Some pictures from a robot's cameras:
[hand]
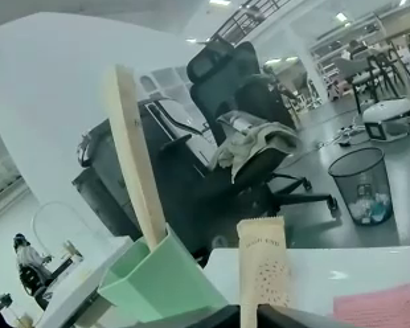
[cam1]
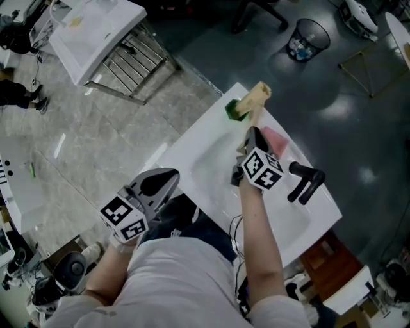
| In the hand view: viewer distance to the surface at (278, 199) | 1.09 m. |
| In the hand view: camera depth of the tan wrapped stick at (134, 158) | 0.14 m. |
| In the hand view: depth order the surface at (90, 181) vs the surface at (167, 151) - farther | The surface at (90, 181). |
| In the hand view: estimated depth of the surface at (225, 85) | 1.30 m. |
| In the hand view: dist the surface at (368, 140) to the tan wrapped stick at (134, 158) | 1.91 m. |
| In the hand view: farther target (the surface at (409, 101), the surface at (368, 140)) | The surface at (368, 140). |
